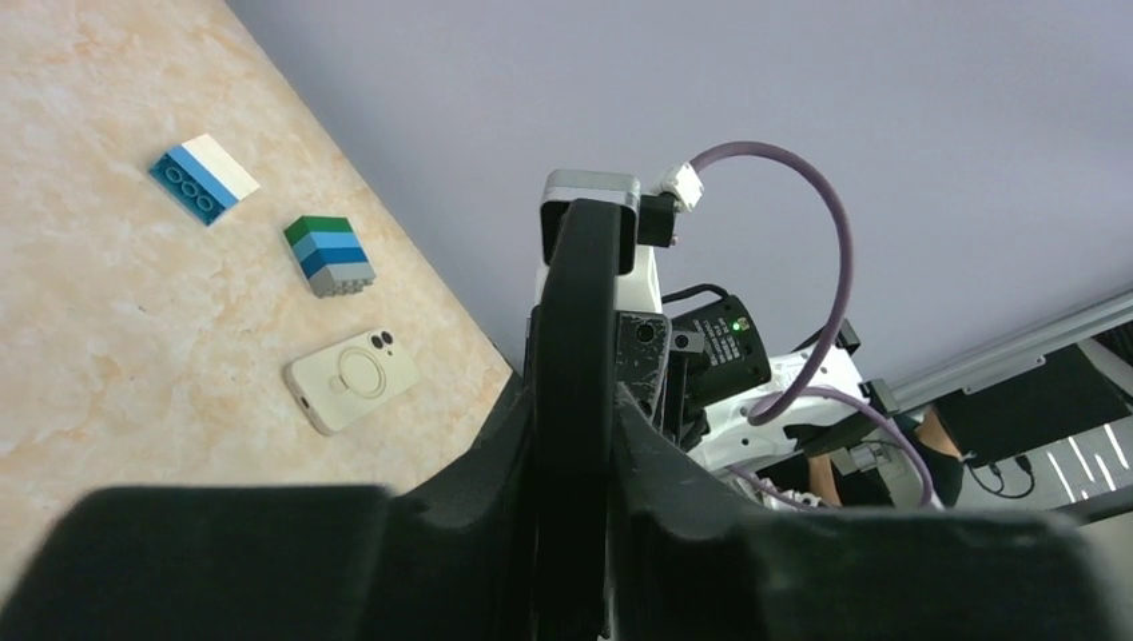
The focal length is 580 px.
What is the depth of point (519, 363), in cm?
88.0
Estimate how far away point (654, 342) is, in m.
0.240
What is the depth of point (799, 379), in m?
0.441
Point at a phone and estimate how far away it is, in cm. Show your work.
Position in the image: (344, 379)
Endpoints: (333, 346), (373, 409)
Size in the image = √((373 − 333)² + (409 − 346)²) = 75 px
Real size ≈ 7.4 cm
Distance from the camera = focal length × real size / size in the image = 580 × 7.4 / 75 = 57.2 cm
